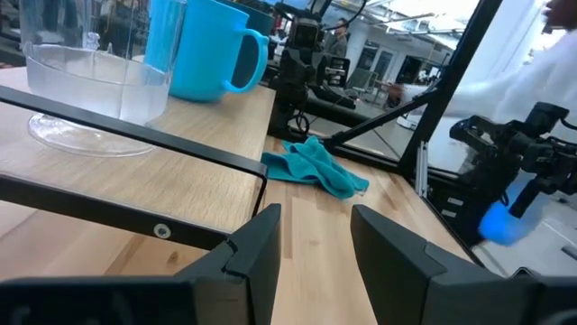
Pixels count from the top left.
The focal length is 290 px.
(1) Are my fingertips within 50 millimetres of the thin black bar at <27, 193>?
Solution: No.
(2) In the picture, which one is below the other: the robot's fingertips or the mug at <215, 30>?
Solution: In the picture, the robot's fingertips are below the mug at <215, 30>.
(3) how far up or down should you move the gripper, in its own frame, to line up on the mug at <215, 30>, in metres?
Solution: It's 0.08 metres up in the gripper's frame.
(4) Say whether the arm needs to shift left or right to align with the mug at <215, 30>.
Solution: Hmm, left.
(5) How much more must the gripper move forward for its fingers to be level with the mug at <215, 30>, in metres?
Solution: It's 0.20 metres.
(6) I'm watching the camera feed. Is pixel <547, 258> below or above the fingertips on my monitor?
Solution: Pixel <547, 258> appears below the fingertips in the photo.
